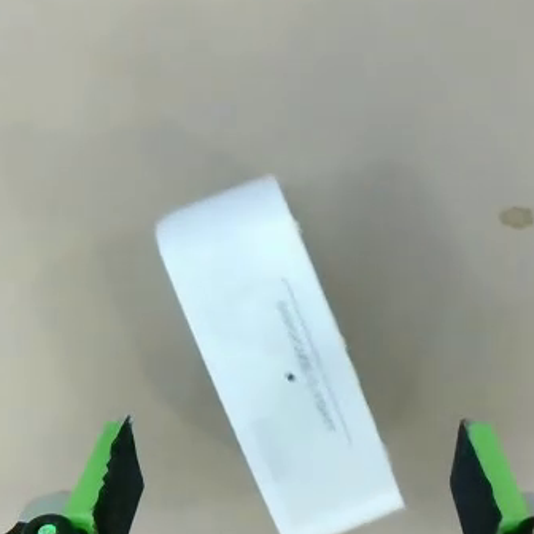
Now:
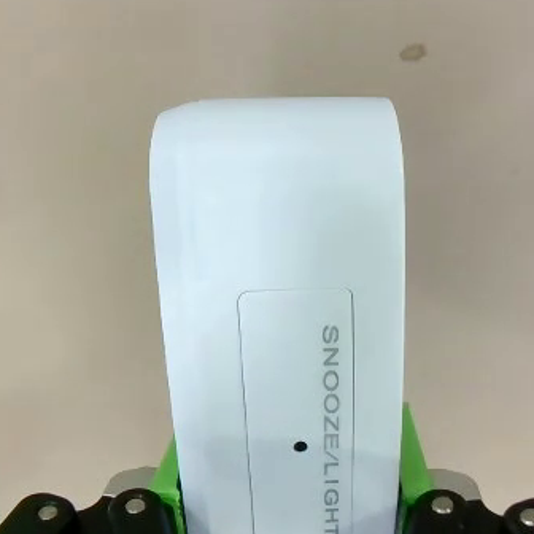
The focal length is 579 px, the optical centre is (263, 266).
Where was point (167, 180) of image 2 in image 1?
moved
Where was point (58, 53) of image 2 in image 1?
[62, 78]
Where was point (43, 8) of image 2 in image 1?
[65, 16]
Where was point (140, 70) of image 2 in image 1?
[158, 134]
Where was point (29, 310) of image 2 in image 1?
out of view
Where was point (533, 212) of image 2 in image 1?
out of view
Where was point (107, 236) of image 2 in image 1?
[50, 334]
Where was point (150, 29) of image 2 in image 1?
[187, 83]
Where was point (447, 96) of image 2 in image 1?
out of view
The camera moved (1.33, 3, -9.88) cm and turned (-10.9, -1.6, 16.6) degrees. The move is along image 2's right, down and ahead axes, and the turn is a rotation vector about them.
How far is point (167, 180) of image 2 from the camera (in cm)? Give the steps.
In image 1: it moved, so can't triangulate
Depth by eye: about 9.9 cm
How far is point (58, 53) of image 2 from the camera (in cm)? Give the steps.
In image 1: (62, 78)
Lens distortion: too large to triangulate
Depth by eye: about 34.8 cm
